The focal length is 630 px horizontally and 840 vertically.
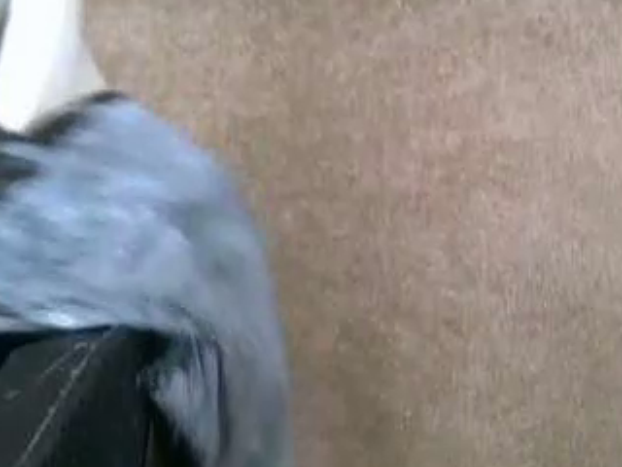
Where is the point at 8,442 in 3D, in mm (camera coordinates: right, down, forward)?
(-36, 19, 79)

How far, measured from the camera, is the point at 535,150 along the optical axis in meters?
0.43

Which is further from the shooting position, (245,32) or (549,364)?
(245,32)

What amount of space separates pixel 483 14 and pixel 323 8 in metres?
0.13

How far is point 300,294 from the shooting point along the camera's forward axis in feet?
1.37

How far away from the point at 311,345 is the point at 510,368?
12.3 cm

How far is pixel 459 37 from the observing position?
48.5 centimetres

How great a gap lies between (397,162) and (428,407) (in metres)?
0.14

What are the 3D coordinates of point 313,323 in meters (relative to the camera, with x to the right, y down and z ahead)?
(0.003, 0.043, 0.406)

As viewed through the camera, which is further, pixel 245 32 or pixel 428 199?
pixel 245 32

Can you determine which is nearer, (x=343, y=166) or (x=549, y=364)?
(x=549, y=364)

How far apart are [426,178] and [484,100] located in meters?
0.07

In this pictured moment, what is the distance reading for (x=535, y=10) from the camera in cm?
48.3

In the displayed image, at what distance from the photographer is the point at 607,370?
0.35 metres

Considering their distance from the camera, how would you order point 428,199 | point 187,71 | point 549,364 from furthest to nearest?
point 187,71, point 428,199, point 549,364

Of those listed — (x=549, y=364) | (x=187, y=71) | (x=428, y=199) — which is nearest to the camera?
(x=549, y=364)

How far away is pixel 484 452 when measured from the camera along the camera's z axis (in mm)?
346

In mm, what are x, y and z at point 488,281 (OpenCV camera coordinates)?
(114, 23, 392)

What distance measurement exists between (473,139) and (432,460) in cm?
18.0

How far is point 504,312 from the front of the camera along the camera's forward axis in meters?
0.38

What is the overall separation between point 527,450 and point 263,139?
0.26 metres

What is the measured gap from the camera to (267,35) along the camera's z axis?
52.8 cm

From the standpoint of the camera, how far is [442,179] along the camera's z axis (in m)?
0.43
